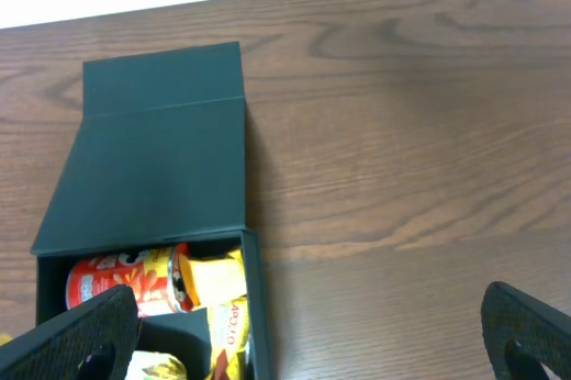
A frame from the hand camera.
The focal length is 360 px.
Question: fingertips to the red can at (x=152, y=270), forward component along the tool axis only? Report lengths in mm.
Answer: 194 millimetres

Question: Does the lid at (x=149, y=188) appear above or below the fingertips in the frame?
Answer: above

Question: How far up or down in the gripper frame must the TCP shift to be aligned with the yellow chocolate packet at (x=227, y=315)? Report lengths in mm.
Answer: down 208 millimetres

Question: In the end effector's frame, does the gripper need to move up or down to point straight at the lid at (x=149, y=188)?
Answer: down

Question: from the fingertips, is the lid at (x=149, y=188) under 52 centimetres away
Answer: yes

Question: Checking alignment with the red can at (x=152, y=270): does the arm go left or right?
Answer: left

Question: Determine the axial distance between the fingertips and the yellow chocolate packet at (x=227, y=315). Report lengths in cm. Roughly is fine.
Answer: 20 centimetres

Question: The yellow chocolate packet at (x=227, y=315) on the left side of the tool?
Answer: yes

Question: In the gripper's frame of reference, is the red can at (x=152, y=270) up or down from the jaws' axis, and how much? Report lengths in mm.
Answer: down 143 millimetres

